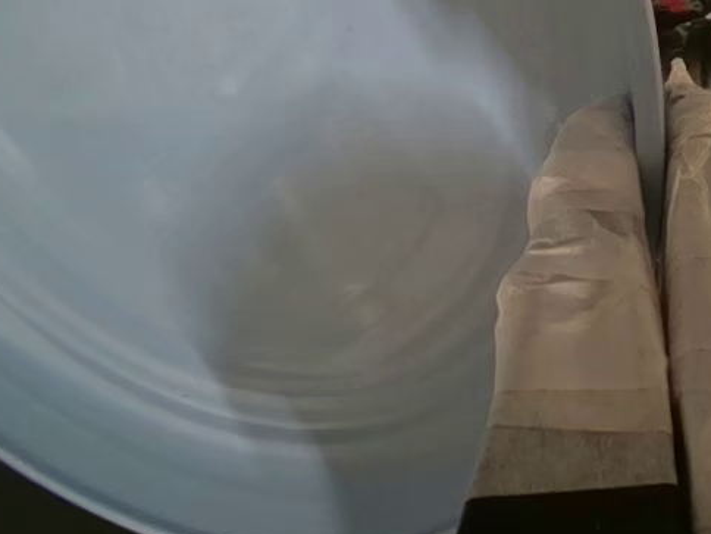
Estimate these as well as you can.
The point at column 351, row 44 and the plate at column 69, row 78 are 0.067 m apart.
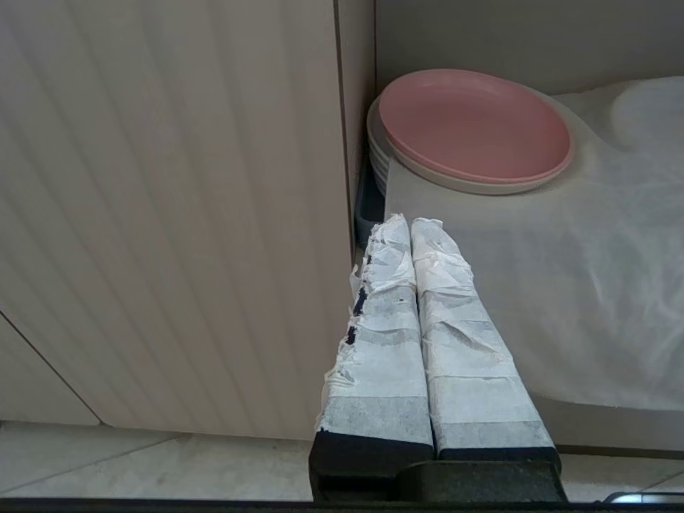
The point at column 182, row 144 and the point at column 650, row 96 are 0.537 m apart.
